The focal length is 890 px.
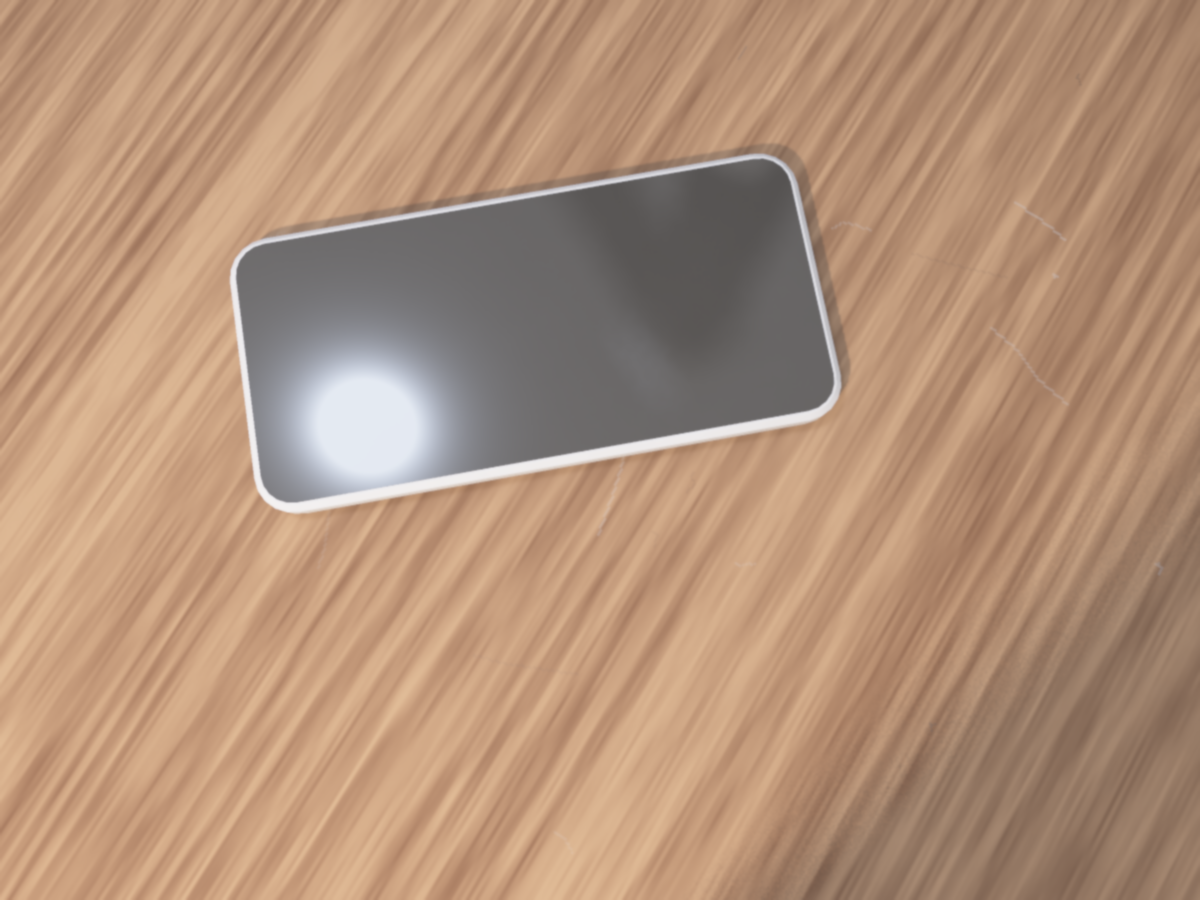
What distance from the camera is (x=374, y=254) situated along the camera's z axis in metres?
0.227

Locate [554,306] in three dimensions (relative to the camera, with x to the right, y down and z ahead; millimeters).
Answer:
(-11, -36, 225)

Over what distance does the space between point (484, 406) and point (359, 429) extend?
0.031 meters

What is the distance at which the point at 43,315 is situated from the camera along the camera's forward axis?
23.4 cm

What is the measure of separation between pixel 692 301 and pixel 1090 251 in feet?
0.351

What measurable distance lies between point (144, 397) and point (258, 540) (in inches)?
1.91

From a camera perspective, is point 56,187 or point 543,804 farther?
point 56,187

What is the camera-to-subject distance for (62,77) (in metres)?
0.244

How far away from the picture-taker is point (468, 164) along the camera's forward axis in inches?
9.41

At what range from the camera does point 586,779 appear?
216mm

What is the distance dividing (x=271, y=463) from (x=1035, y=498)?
19.1 centimetres

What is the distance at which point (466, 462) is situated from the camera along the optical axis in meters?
0.219

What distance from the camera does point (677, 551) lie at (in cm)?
22.4

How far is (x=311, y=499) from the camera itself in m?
0.218

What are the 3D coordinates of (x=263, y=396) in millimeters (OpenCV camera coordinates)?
(-84, -13, 222)

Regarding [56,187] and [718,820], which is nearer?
[718,820]

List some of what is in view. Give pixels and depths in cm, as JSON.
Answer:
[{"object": "phone", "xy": [530, 333], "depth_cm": 22.4}]

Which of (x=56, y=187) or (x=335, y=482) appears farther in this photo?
(x=56, y=187)
